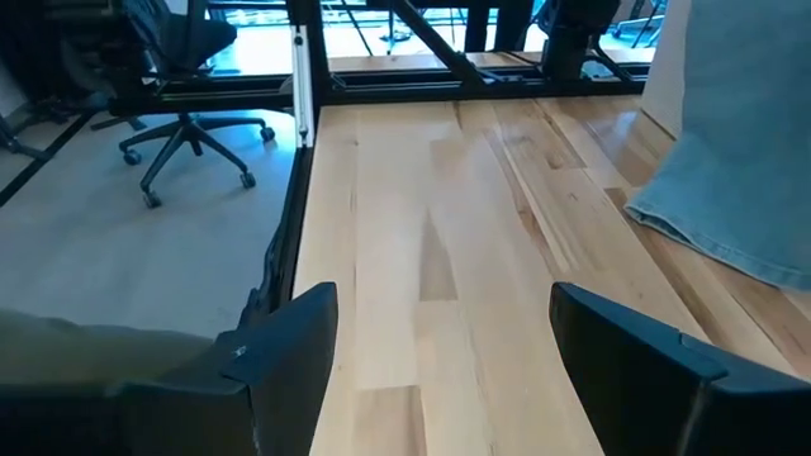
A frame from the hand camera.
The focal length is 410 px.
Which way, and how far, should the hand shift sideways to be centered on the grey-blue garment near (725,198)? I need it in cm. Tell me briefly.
It's 28.5 centimeters right.
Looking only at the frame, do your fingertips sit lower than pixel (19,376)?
No.
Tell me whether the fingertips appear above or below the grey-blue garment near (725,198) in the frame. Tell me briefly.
In the frame, the fingertips are below the grey-blue garment near (725,198).
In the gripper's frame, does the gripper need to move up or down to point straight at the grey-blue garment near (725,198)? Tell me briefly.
Shift down.
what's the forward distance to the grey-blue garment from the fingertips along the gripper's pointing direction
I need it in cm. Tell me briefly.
I'd say 27.6 centimeters.
